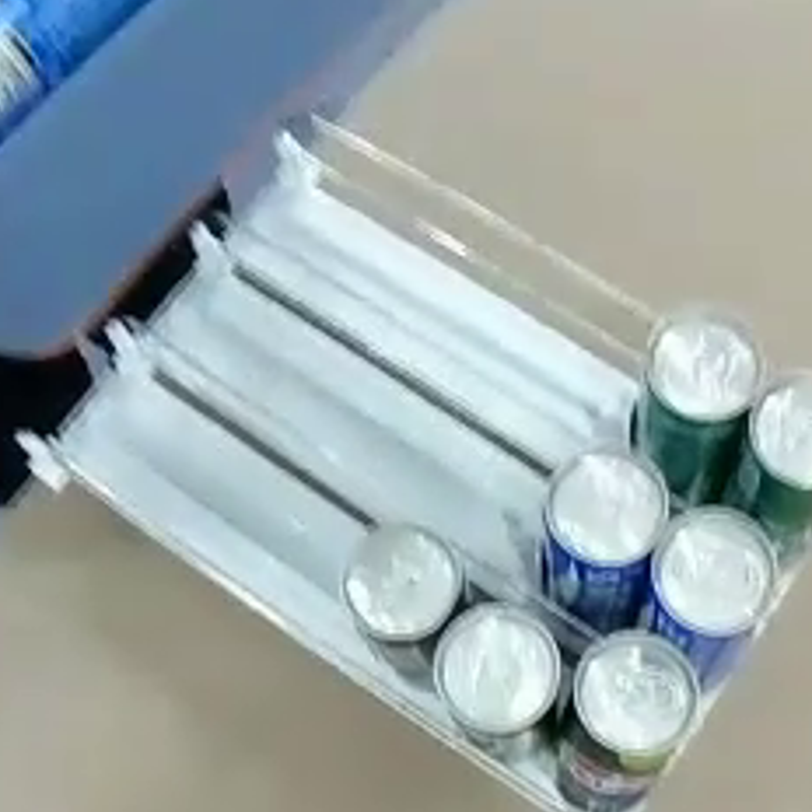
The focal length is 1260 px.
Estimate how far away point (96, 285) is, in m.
0.450
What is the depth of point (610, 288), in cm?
69.8
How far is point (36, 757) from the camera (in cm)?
63.7
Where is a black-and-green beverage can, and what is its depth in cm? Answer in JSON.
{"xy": [701, 369], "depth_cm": 53.4}
